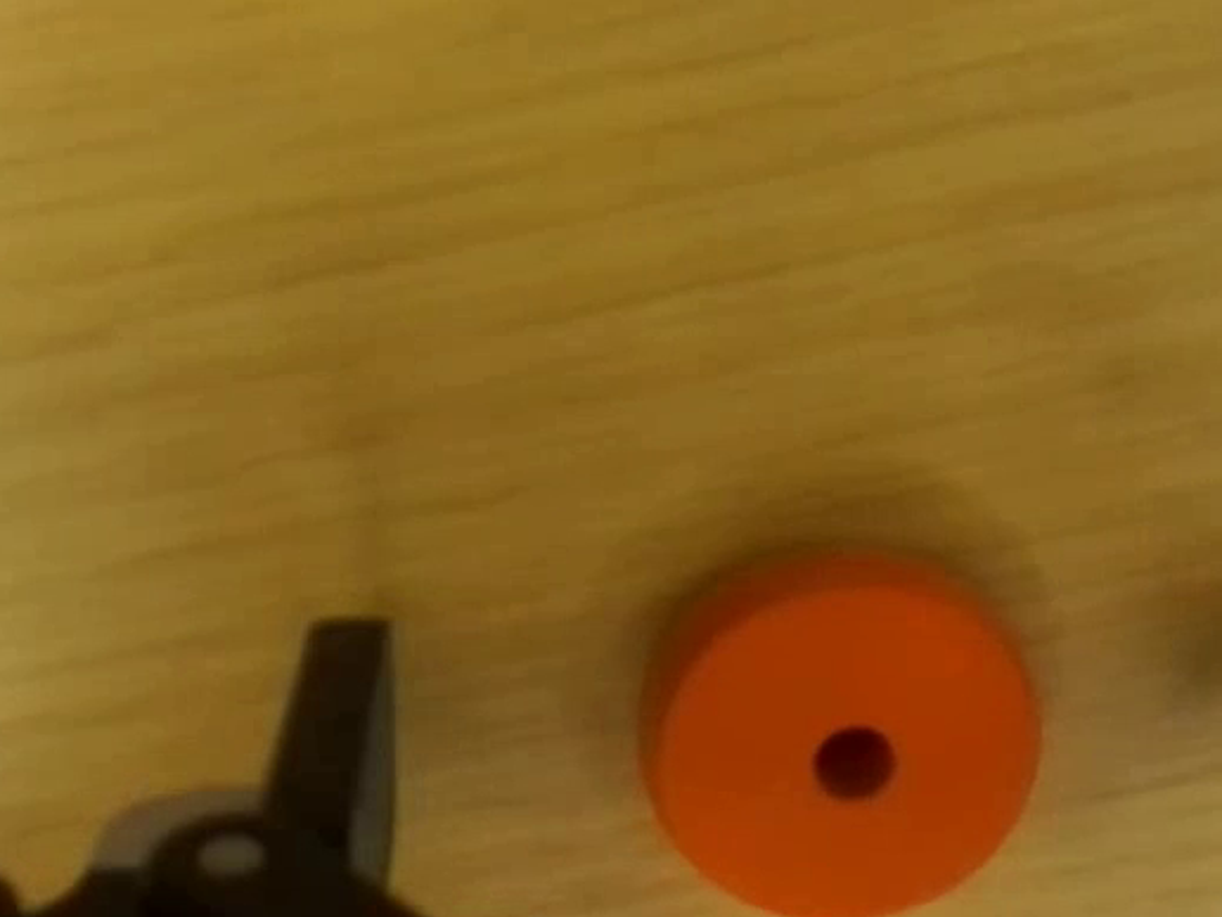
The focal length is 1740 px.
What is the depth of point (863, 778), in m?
0.16
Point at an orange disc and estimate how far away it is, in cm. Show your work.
Location: (839, 695)
Edges: (645, 736), (1038, 736)
Apparent size = 1038 − 645 = 393 px
Actual size ≈ 3.6 cm
Distance from the camera = focal length × actual size ÷ apparent size = 1740 × 3.6 ÷ 393 = 15.9 cm
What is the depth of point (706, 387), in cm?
15.8
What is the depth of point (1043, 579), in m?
0.17
